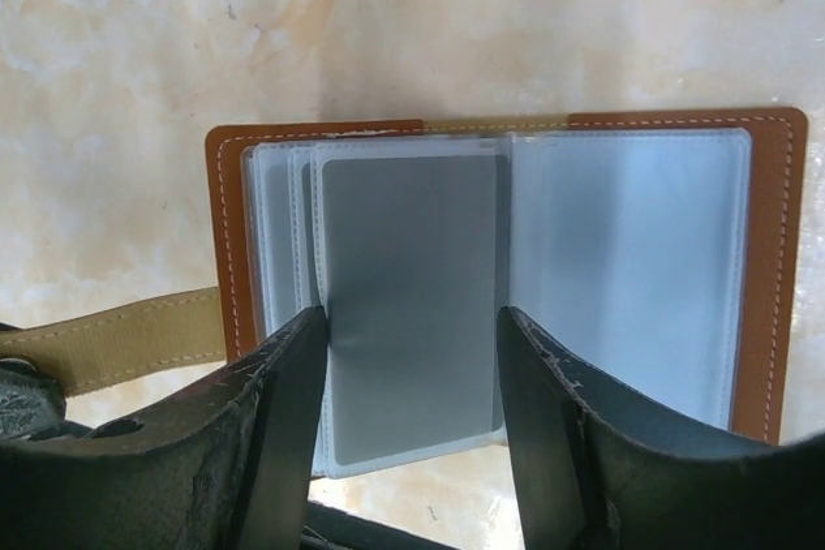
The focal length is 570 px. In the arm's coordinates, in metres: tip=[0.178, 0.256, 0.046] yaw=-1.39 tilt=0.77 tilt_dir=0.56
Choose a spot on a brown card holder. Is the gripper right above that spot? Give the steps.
Brown card holder: pixel (774, 125)
Where the gripper would land: (421, 312)
Error right in the image ≈ 0.086 m
Error up in the image ≈ 0.050 m
Image right, in the arm's axes = (cos(yaw), sin(yaw)) = (cos(-1.39), sin(-1.39)) = (0.180, -0.984)
Image up, in the arm's axes = (-sin(yaw), cos(yaw)) = (0.984, 0.180)
Move = error right · image right + error up · image up = 0.086 · (0.180, -0.984) + 0.050 · (0.984, 0.180) = (0.065, -0.076) m
Target = tip + move = (0.178, 0.256) + (0.065, -0.076) = (0.243, 0.180) m
Length of the move = √(0.065² + (-0.076)²) = 0.100 m
Lined up (within 0.02 m)? 0.100 ≥ 0.02, so no
